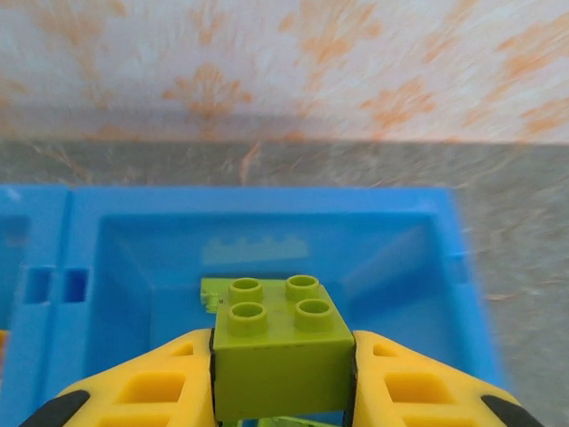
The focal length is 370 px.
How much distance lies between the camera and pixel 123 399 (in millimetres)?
61

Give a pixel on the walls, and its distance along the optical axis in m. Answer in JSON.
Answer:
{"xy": [264, 68], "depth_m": 0.235}

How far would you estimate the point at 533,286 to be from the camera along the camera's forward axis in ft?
0.92

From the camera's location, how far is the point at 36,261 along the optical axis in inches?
4.62

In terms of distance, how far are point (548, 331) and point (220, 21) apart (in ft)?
1.00

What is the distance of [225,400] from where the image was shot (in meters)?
0.07

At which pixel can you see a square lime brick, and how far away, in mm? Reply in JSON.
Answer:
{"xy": [277, 344], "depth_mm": 77}

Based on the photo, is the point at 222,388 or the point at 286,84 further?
the point at 286,84

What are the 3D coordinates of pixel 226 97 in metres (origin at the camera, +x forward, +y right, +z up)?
(0.255, -0.040, 0.080)

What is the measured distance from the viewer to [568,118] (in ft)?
1.04

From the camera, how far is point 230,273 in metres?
0.21

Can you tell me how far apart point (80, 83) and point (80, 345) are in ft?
0.60

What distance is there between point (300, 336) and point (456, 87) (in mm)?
253

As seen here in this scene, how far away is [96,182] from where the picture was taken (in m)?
0.25

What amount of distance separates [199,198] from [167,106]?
0.15 m

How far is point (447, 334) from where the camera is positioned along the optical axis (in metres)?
0.15

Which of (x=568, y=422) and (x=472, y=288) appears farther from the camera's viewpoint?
(x=568, y=422)

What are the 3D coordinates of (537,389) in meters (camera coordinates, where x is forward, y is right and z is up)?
(0.249, 0.172, -0.119)
